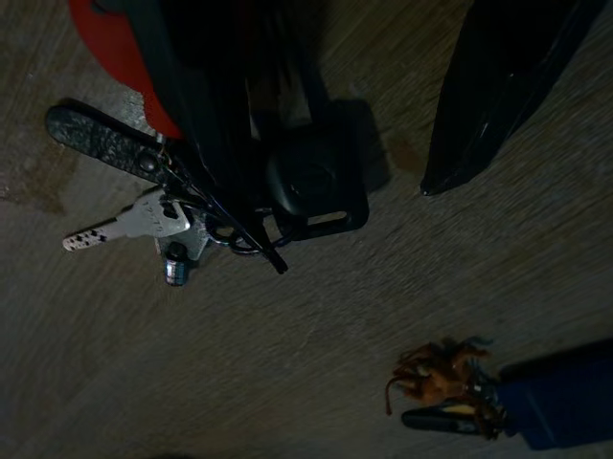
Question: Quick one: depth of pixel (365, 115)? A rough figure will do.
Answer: 0.11 meters

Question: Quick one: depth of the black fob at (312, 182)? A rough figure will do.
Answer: 0.11 meters

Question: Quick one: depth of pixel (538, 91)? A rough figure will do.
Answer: 0.07 meters

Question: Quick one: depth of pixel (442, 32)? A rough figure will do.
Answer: 0.09 meters

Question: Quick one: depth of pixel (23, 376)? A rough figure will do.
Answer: 0.20 meters

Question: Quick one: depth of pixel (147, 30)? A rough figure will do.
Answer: 0.06 meters

